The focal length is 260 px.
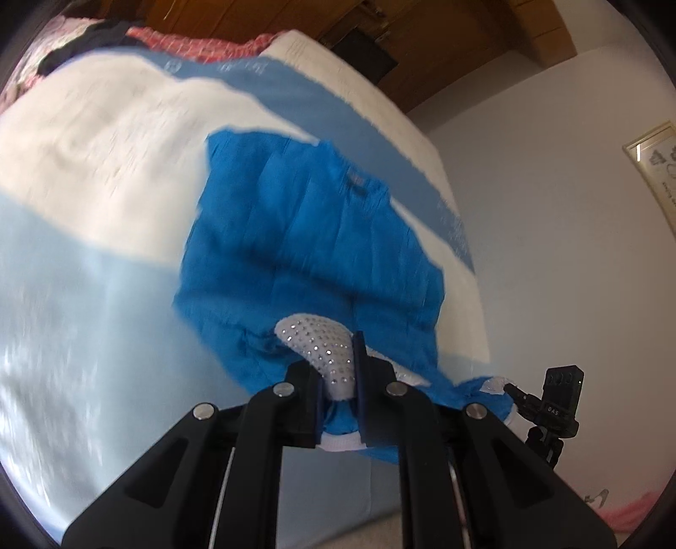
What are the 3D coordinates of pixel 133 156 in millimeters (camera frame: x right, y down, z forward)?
(-241, -143, 207)

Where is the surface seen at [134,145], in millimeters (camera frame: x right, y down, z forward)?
(-248, -161, 209)

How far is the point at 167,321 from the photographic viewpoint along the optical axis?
0.20m

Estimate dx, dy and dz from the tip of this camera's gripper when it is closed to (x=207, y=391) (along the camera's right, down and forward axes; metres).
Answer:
(-0.121, 0.067, 0.070)

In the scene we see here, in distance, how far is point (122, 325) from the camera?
0.540ft

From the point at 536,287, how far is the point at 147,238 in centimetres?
123.4

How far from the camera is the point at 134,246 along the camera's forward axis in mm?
191

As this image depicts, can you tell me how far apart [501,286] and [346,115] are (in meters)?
0.95

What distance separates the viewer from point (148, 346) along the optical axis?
176mm

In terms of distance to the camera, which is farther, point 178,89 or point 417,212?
point 417,212

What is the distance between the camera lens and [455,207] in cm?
98.9

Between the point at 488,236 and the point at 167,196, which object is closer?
the point at 167,196

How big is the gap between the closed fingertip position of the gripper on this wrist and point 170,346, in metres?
0.17

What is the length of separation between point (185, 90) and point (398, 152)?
0.64 m

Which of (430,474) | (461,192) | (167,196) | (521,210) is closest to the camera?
(430,474)

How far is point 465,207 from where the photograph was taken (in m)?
1.37

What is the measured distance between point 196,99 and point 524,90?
2182 millimetres

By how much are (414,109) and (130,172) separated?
9.199 ft

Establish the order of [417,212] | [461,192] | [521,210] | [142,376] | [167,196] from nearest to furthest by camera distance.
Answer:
[142,376] < [167,196] < [417,212] < [521,210] < [461,192]

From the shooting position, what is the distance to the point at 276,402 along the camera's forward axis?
6.9 cm

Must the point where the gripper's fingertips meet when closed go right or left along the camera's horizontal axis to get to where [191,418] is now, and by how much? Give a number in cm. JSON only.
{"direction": "left", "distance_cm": 4.3}

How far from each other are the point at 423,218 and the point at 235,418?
69.0 cm

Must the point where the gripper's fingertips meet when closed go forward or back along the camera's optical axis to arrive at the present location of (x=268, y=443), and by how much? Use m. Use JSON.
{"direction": "back", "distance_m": 0.077}

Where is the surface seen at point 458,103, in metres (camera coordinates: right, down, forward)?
(1.026, -1.529, 1.731)

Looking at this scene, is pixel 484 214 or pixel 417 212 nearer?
pixel 417 212

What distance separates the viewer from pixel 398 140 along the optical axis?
31.14 inches

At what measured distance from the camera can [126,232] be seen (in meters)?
0.19
